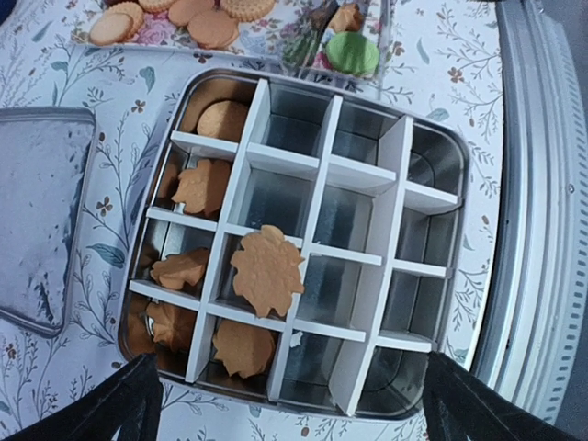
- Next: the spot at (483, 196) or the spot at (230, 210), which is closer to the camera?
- Looks like the spot at (230, 210).
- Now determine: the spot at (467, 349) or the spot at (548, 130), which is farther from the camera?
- Looks like the spot at (548, 130).
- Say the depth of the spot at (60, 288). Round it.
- 19 centimetres, roughly.
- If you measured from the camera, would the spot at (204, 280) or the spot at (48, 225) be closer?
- I'd say the spot at (204, 280).
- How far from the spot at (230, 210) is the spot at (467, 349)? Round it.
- It comes to 21 centimetres.
